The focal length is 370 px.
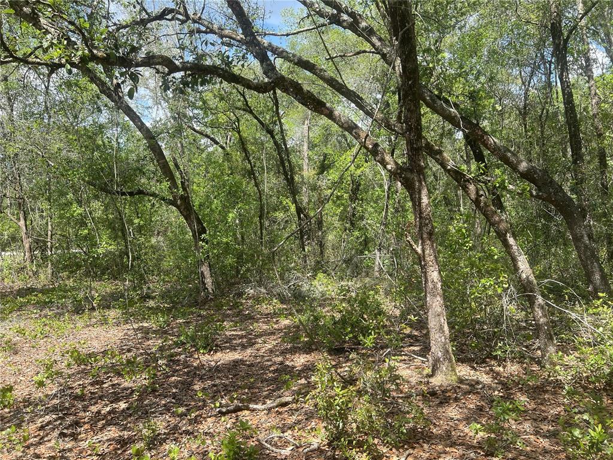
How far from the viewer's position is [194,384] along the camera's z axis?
5.27 meters

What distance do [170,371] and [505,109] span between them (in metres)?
10.9

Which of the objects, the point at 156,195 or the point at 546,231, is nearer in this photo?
the point at 546,231

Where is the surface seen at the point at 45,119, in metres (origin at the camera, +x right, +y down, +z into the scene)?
(-6.97, -2.95, 9.82)

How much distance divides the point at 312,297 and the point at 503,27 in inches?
332

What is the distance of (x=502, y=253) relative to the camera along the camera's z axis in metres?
5.51

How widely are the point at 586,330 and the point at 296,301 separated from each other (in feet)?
20.4

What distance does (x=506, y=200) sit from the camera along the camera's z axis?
8.06 metres

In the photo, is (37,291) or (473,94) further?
(37,291)

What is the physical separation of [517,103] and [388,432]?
1070cm

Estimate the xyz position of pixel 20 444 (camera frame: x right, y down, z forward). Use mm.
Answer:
(-2896, 2168, 3730)

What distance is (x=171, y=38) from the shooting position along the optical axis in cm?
590

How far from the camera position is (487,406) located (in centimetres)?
398

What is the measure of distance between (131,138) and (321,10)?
8.41 metres

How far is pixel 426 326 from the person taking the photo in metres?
7.31

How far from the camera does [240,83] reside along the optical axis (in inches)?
195

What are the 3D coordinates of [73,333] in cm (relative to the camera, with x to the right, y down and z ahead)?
(-522, 231, 824)

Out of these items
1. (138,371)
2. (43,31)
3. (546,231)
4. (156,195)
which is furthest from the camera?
(156,195)

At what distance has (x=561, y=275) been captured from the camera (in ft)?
28.1

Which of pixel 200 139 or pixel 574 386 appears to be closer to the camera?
pixel 574 386

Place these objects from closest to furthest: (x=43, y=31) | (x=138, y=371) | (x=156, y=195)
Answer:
(x=43, y=31), (x=138, y=371), (x=156, y=195)

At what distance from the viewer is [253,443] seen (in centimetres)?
363

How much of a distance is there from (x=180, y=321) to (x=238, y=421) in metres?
5.53
